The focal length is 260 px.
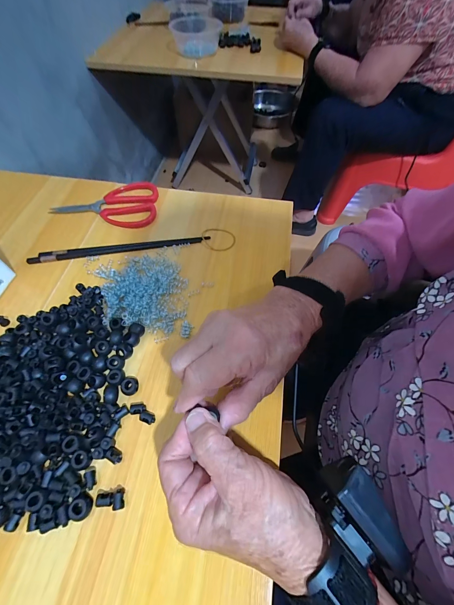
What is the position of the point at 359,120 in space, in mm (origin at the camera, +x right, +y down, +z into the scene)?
(364, -502, 723)

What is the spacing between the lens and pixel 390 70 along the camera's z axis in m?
0.617

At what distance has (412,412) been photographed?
216 mm

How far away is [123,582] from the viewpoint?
0.203 m

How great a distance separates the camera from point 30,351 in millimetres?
288

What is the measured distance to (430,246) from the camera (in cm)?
24.6

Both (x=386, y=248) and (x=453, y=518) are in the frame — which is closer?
(x=453, y=518)

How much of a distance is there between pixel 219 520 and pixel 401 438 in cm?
16.2

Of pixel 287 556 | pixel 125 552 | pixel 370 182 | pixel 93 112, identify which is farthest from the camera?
pixel 370 182

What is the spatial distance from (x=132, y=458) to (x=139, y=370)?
0.273ft

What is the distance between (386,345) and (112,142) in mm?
1046

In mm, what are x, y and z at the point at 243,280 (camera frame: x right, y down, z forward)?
(22, -29, 351)

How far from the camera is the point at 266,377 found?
8.20 inches

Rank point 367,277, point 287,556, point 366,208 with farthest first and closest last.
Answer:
point 366,208 > point 367,277 > point 287,556

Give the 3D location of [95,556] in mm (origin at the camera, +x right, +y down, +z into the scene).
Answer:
(-104, 203, 209)

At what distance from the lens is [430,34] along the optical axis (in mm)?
565

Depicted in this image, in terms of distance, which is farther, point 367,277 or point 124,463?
point 367,277

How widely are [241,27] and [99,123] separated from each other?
1.818 ft

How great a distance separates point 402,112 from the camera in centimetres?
71.8

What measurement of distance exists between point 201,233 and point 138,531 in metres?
0.341

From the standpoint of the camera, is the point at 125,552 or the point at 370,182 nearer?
the point at 125,552

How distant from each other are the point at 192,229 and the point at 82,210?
181mm

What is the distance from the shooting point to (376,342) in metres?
0.326
